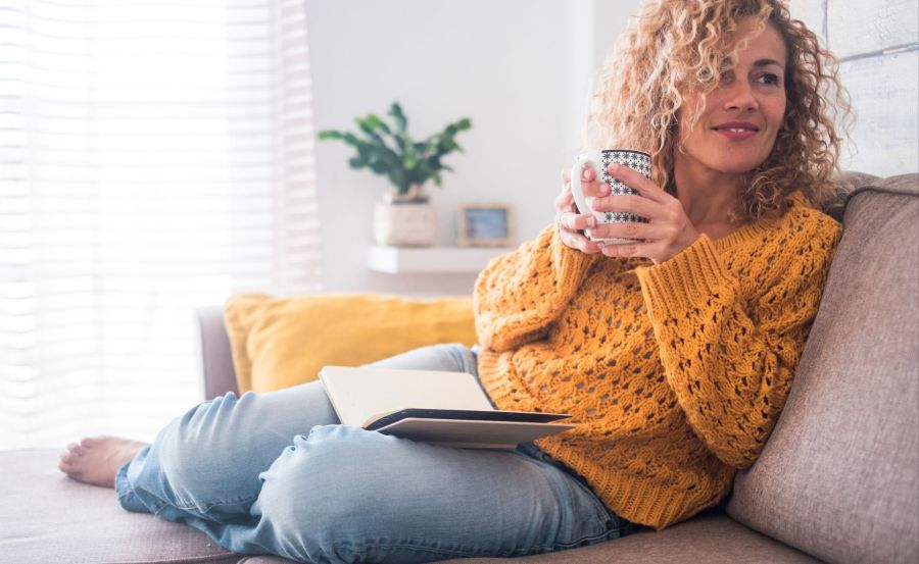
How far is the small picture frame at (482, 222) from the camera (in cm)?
300.4
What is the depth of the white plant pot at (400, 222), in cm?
278.3
